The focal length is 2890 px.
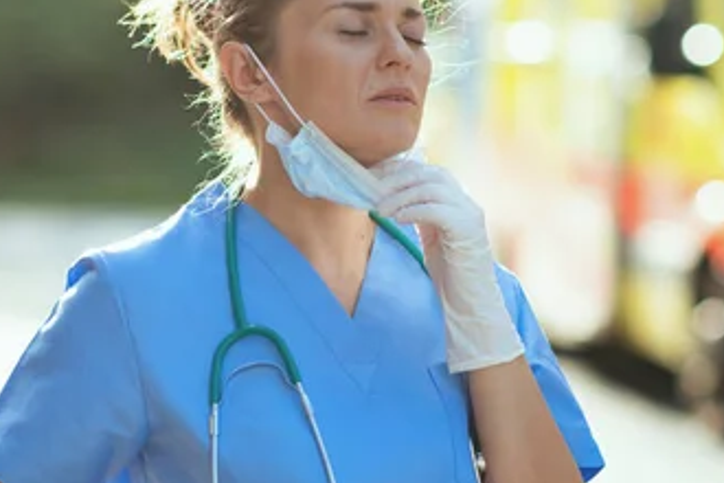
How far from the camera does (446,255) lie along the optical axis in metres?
3.32

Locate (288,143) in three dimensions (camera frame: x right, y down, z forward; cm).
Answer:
(-8, -11, 327)

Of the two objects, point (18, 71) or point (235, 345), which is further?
point (18, 71)

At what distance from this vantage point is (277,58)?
3315mm

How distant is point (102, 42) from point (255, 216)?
4096 cm

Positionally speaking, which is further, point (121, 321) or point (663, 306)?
point (663, 306)

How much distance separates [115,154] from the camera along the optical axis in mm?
44348

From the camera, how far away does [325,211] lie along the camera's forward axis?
130 inches

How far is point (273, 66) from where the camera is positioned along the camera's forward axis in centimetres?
333

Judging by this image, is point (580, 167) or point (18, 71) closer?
point (580, 167)

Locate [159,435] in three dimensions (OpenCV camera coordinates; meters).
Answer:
(-0.22, 0.21, 3.12)

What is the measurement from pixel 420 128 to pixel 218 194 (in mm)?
252

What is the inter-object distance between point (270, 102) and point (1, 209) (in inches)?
1093

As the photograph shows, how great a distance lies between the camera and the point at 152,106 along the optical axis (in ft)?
151

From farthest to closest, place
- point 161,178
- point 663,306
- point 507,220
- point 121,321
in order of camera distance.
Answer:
1. point 161,178
2. point 507,220
3. point 663,306
4. point 121,321

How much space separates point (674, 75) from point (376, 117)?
323 inches

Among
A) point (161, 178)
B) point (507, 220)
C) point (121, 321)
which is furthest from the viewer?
point (161, 178)

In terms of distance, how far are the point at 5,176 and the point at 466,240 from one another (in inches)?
1465

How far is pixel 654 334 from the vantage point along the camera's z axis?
12.3m

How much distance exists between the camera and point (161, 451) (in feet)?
10.3

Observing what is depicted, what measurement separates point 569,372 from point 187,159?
97.2ft

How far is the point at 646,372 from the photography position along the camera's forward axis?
14534mm

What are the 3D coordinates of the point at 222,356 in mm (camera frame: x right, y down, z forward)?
(-149, 123, 3102)
